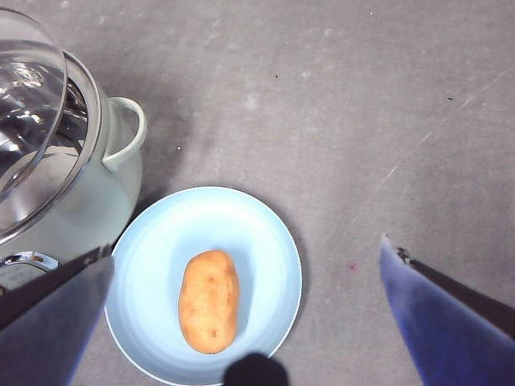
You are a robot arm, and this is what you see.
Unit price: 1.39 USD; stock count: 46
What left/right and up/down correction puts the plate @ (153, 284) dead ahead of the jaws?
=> 101 millimeters to the left; 179 millimeters down.
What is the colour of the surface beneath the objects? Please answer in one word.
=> Grey
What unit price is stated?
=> 1.39 USD
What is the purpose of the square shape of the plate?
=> The plate is round, not square.
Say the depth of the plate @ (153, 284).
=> Approximately 410 millimeters.
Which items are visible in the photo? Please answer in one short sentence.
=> A potato-like item on a plate, a pot with a glass lid, and parts of a gripper are visible.
